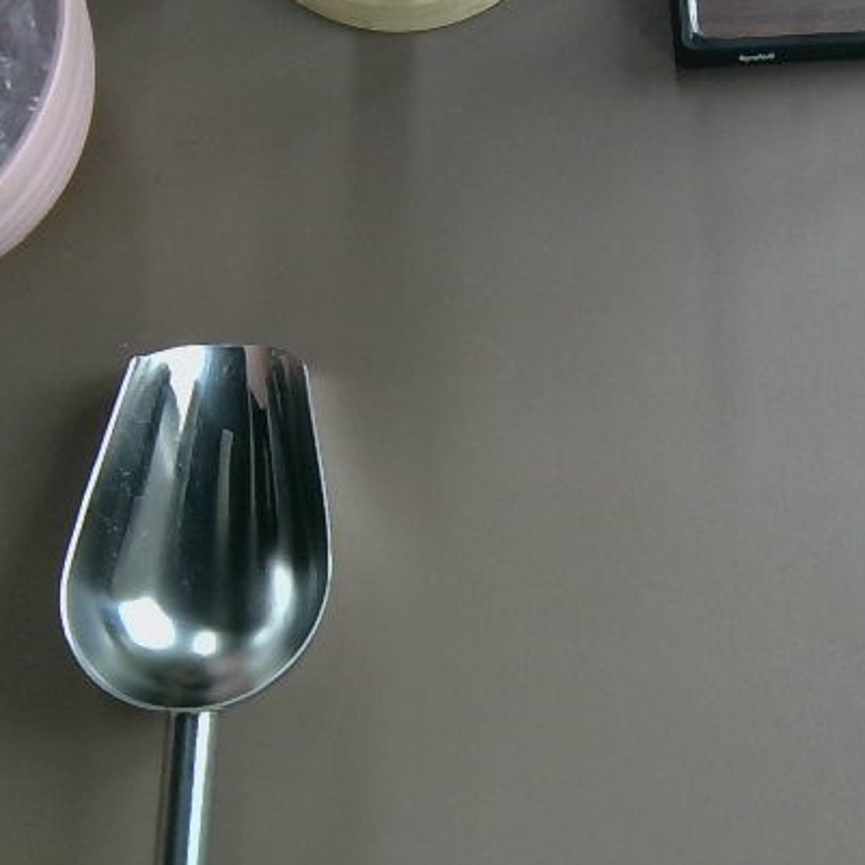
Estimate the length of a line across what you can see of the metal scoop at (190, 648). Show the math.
Real span: about 8.2 cm
Opposite edges: (61, 605), (276, 677)
Apparent span = sqrt((276 - 61)^2 + (677 - 605)^2) = 227 px
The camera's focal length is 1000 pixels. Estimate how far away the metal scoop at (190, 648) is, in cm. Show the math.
Distance from the camera = focal length * real span / apparent span = 1000 * 8.2 / 227 = 36.1 cm
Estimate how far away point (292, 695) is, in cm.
40.4
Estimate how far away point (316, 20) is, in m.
0.436
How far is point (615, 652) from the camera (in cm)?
41.2
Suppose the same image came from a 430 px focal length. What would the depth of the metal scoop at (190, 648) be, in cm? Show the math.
Distance from the camera = focal length * real span / apparent span = 430 * 8.2 / 227 = 15.5 cm
